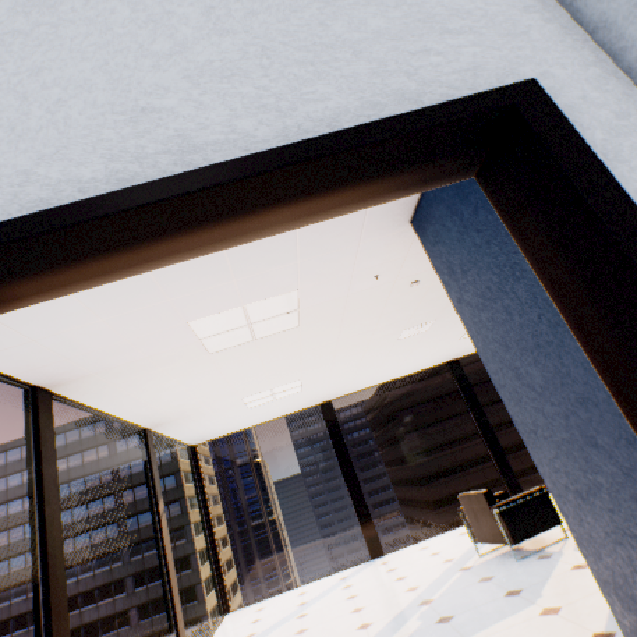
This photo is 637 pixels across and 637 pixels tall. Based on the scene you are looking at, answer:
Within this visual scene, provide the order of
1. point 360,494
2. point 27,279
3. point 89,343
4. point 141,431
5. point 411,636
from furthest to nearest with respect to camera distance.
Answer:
point 360,494 → point 141,431 → point 411,636 → point 89,343 → point 27,279

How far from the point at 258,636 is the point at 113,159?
726 centimetres

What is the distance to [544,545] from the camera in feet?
20.4

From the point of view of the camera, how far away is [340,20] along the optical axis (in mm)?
1047

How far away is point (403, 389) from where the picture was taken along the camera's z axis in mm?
67339

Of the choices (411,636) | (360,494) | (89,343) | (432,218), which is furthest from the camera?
(360,494)

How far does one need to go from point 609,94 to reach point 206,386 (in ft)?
17.6

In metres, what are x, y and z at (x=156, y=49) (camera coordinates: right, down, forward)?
(-0.40, -0.66, 1.00)

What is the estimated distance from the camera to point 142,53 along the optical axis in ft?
3.27

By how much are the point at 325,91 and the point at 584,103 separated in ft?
1.84

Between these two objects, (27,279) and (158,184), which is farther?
(27,279)

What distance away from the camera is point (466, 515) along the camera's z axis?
679 centimetres

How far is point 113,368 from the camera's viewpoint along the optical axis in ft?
13.4

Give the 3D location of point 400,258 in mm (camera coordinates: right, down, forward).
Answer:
(717, -552, 3987)

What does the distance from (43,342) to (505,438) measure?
7000cm

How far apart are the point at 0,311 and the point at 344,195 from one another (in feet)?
2.77

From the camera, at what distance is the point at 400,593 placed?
627cm

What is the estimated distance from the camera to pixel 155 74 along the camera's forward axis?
97 centimetres

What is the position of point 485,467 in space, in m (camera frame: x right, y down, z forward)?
(22.11, 19.50, 64.25)

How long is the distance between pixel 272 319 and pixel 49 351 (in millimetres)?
1913

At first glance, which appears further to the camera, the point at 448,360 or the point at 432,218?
the point at 448,360

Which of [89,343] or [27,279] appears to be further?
[89,343]

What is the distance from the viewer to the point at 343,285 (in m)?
4.11
